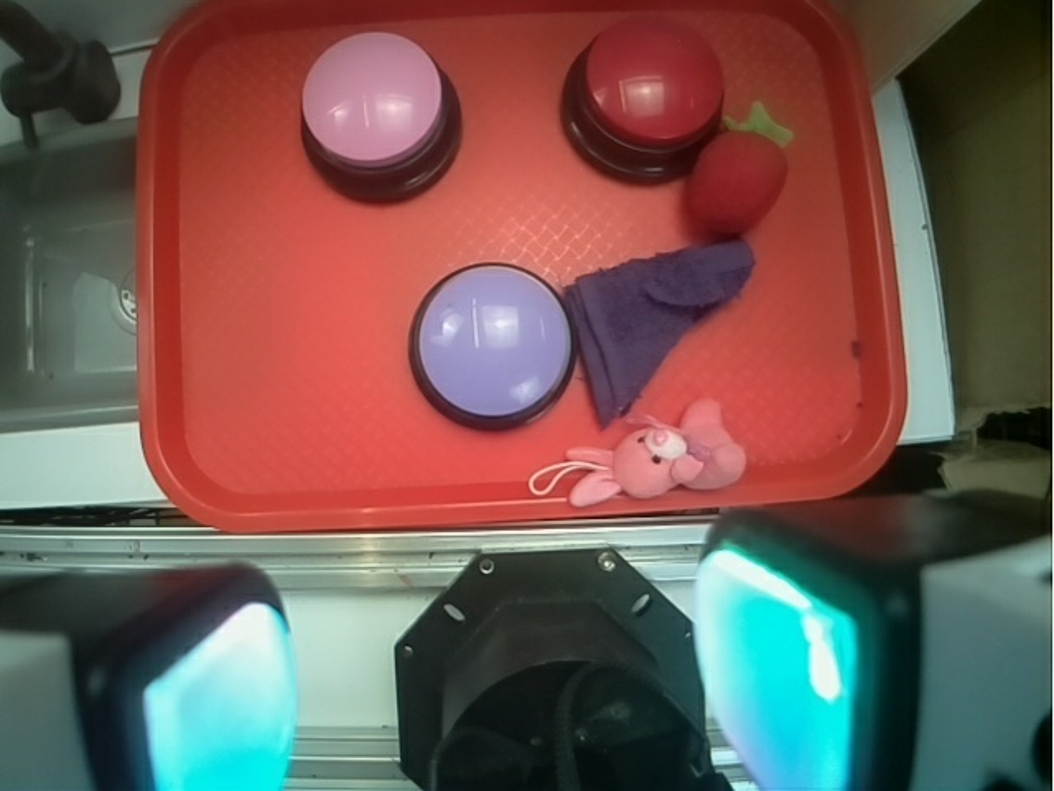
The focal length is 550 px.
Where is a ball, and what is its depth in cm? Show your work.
Location: (735, 183)
Opposite edges: (695, 165), (773, 204)
Apparent size = sqrt((773 - 695)**2 + (204 - 165)**2) = 87 px
Physical size ~ 4.4 cm
Depth = focal length * physical size / apparent size = 550 * 4.4 / 87 = 27.8 cm
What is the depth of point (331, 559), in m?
0.288
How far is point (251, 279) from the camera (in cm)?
29.7
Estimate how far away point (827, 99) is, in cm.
30.1
